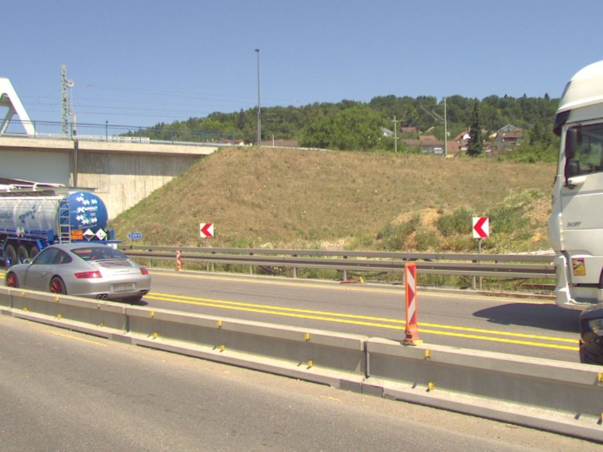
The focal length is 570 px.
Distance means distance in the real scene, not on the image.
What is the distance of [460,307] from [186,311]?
5358mm

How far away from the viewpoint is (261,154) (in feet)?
146

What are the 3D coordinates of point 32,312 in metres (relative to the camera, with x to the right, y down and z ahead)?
(-4.66, 1.46, 9.98)

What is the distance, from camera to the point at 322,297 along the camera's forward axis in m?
13.5

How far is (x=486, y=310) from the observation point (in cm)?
1080

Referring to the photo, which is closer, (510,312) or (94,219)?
(510,312)

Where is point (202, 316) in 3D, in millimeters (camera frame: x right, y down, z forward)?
(-1808, 1603, 10493)

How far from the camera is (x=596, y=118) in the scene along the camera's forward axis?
317 inches

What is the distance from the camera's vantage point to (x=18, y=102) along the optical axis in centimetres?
5747

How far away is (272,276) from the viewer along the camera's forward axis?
20.8 metres

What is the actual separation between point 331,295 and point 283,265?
4.06 meters

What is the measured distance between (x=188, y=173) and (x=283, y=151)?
7.92m

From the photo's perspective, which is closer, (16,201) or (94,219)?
(94,219)

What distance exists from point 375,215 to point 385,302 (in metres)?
27.3

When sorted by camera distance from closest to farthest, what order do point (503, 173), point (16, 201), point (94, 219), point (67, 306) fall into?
point (67, 306)
point (94, 219)
point (16, 201)
point (503, 173)

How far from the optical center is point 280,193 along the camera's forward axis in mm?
39398

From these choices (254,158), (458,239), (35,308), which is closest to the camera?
(35,308)

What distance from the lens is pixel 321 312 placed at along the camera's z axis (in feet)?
36.1

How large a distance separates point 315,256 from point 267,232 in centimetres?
1741

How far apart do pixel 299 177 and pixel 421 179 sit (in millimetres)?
10645

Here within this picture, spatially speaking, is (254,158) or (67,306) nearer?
(67,306)

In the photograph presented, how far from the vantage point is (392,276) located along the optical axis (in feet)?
57.8

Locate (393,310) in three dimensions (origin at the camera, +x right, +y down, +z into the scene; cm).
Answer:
(177, 157, 1097)
